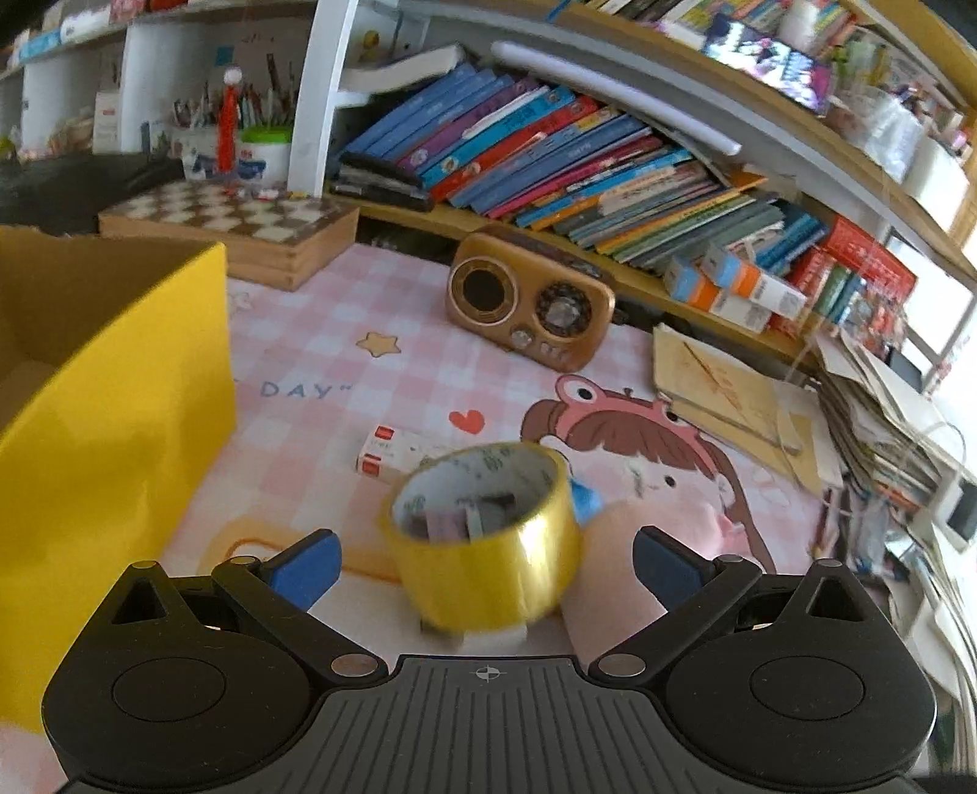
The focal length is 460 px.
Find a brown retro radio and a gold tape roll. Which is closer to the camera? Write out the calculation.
Brown retro radio: at (532, 312), depth ≈ 36.1 cm
Gold tape roll: at (486, 553), depth ≈ 15.4 cm
Compare the depths: 15.4 < 36.1
Answer: gold tape roll
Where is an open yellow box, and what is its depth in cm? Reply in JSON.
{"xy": [116, 422], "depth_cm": 13.0}
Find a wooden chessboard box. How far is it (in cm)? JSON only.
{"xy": [239, 226], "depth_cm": 35.2}
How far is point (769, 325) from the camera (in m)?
0.55
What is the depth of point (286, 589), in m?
0.10
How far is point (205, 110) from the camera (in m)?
0.51
